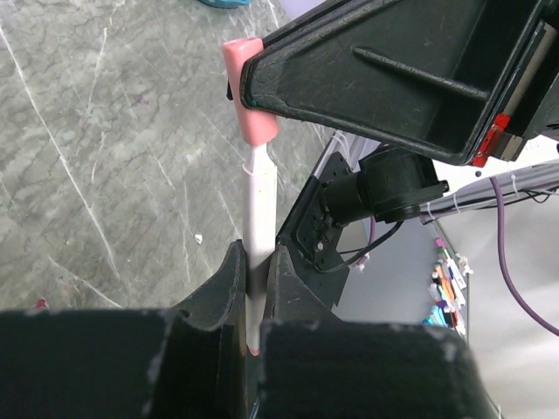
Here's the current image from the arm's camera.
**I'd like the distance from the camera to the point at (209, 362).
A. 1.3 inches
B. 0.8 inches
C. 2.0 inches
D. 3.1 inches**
C.

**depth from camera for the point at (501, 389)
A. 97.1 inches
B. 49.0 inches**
B.

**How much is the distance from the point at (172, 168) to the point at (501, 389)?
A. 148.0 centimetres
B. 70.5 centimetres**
A.

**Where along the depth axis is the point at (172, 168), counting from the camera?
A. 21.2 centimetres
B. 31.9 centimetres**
B.

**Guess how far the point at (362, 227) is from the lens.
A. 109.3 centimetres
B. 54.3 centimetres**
B.

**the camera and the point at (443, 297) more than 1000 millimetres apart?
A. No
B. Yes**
A.

